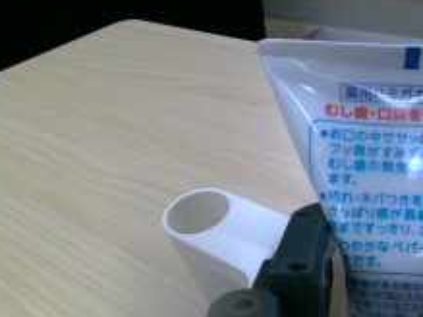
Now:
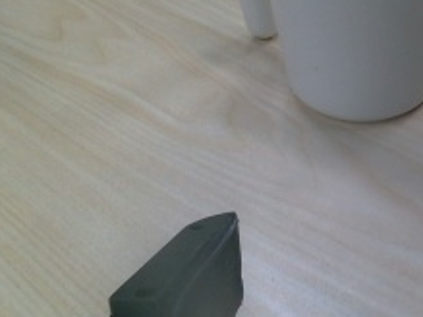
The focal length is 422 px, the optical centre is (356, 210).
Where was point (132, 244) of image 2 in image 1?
out of view
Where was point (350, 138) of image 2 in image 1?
out of view
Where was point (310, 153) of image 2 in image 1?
out of view
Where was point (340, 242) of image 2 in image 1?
out of view
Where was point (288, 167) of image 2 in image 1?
out of view
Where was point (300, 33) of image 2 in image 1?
out of view
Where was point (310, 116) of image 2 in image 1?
out of view
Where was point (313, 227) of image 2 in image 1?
out of view
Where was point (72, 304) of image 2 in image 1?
out of view
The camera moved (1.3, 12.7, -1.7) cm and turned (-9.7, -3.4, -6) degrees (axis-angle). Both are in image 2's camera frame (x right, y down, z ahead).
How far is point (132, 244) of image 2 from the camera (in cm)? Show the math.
Same point in image 1: out of view, so can't triangulate
Estimated depth ≈ 15.0 cm
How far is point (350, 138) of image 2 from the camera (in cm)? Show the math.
Same point in image 1: out of view, so can't triangulate
Estimated depth ≈ 17.8 cm
